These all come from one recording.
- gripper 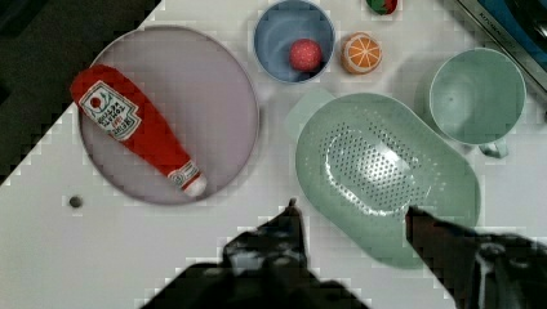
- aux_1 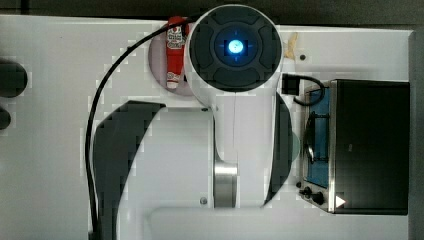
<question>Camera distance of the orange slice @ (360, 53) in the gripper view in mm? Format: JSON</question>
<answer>{"estimate_mm": 554}</answer>
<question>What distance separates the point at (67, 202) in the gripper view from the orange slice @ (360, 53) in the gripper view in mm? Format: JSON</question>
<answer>{"estimate_mm": 469}</answer>
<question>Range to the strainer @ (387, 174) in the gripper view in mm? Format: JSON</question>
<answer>{"estimate_mm": 555}</answer>
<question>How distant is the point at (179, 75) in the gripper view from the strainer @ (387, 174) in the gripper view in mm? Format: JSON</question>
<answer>{"estimate_mm": 329}</answer>
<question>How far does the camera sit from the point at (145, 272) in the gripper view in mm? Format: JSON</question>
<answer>{"estimate_mm": 576}</answer>
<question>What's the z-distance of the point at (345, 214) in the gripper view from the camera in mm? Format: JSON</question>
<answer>{"estimate_mm": 545}</answer>
